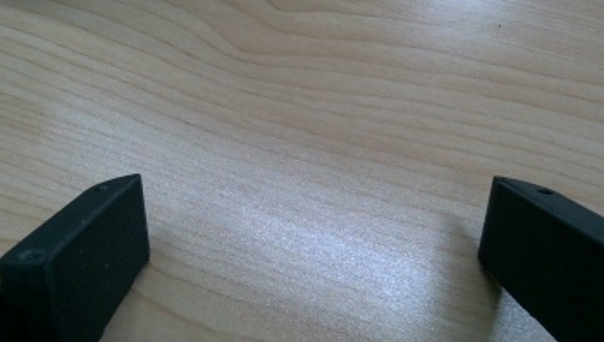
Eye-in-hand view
Operator: Which of the surface at (112, 298) and the surface at (81, 93) is at the front, depth-wise?
Robot: The surface at (112, 298).
Operator: Need depth of the surface at (85, 311) from the camera.
Robot: 6.7 cm.
Operator: Is the surface at (456, 64) nearer the camera than the surface at (7, 124), or is it the reverse?
Robot: The surface at (7, 124).
Operator: how far is it the surface at (456, 64) to the surface at (7, 124)
Robot: 19.4 cm.
